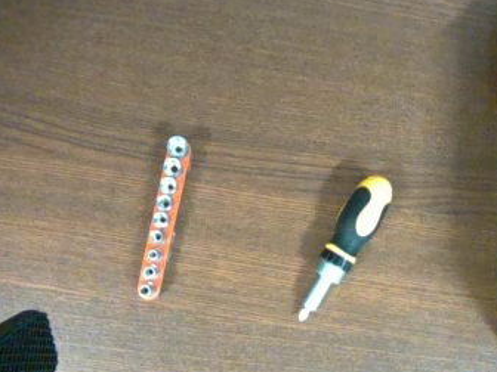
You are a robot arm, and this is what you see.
Laterally, the screwdriver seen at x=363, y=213 lies away from the gripper tips by 5.7 cm right.
